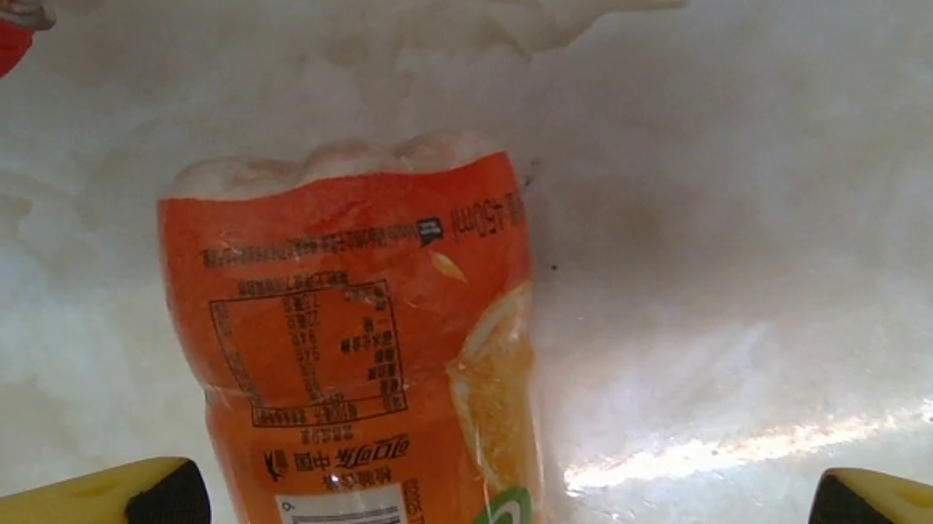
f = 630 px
The orange-drink bottle near (350, 282) sideways from the fingers: how far? Use a full sentence.
Lining my fingers up with the orange-drink bottle near (350, 282) takes a sideways move of 0.021 metres left.
What's the along-axis gap between the gripper tips and the orange-drink bottle near (350, 282)? Use a full sentence.
The approach depth from the fingertips to the orange-drink bottle near (350, 282) is about 0.006 metres.
